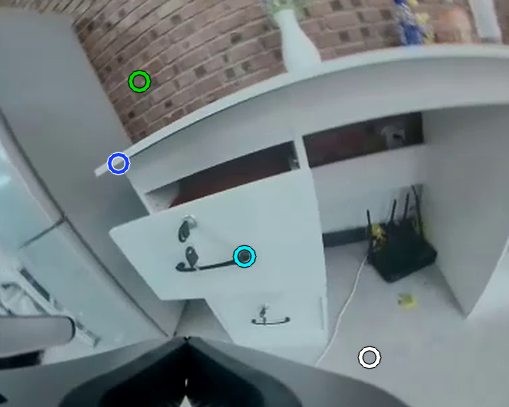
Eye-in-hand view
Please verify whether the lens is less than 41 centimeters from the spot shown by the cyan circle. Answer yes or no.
Yes
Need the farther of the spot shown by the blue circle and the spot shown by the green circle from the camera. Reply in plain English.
It would be the spot shown by the green circle.
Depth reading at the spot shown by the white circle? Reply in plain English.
Maybe 52.8 centimeters.
